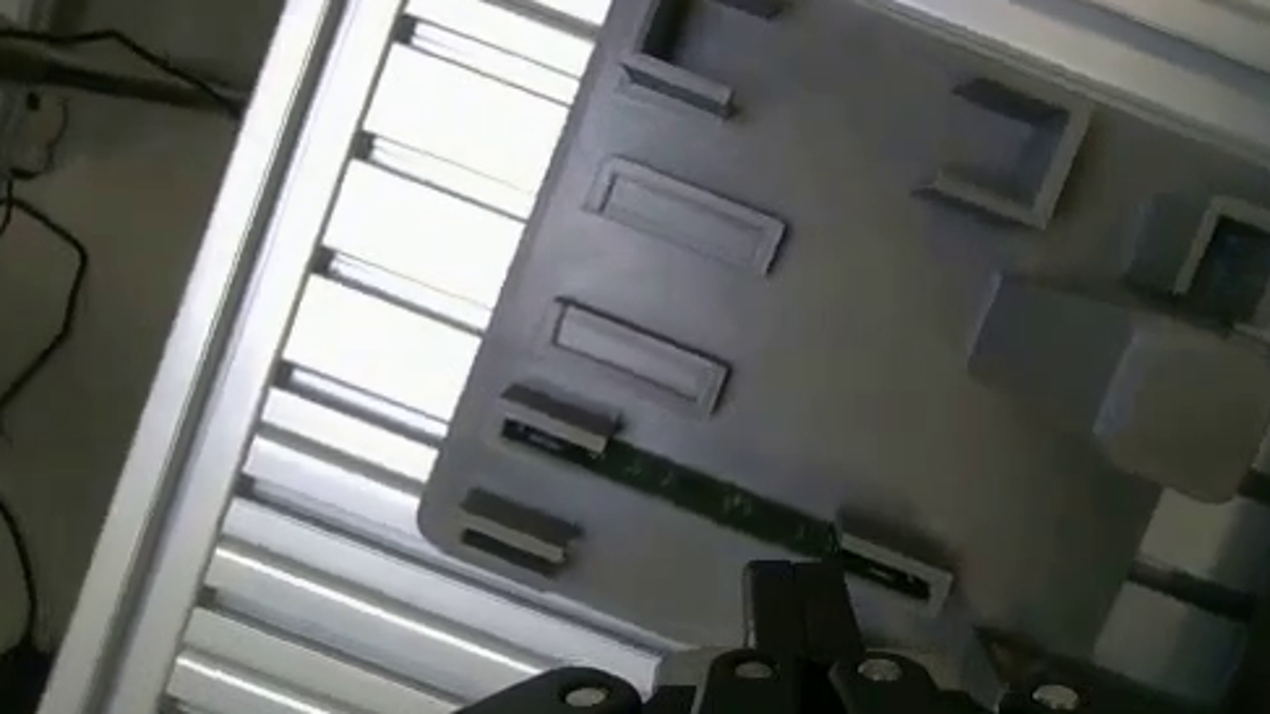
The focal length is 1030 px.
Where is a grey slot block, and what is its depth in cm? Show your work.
Position in the image: (650, 201)
Edge pixels: (598, 181), (775, 251)
Apparent size = √((775 - 598)² + (251 - 181)²) = 190 px
Physical size ≈ 5.7 cm
Distance = focal length · physical size / apparent size = 1030 · 5.7 / 190 = 30.9 cm
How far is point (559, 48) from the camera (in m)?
0.326
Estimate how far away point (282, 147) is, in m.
0.331
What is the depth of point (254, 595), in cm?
33.8
